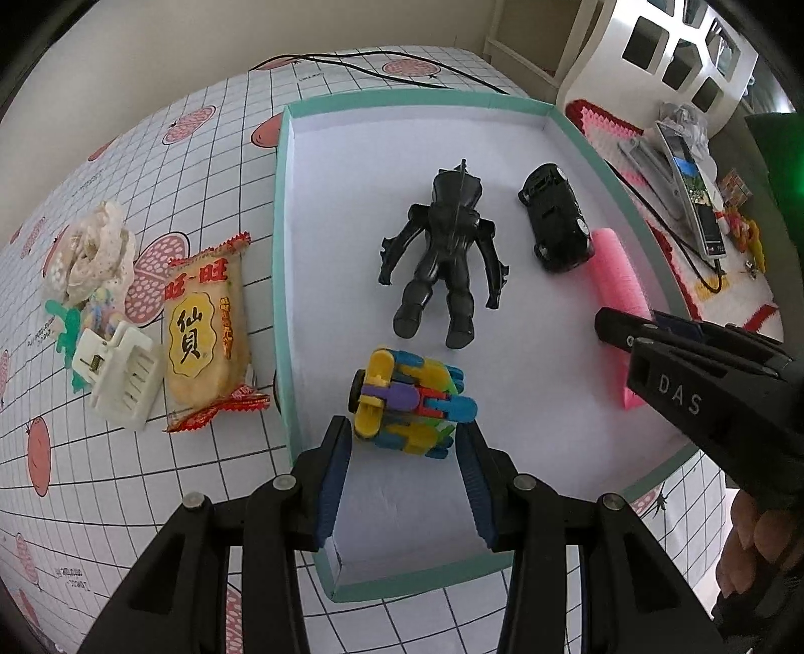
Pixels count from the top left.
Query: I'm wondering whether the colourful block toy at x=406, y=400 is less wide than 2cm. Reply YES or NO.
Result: NO
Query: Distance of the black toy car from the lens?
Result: In camera coordinates, the black toy car has a depth of 14.5cm.
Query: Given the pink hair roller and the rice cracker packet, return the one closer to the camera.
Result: Between the pink hair roller and the rice cracker packet, the one more in the foreground is the rice cracker packet.
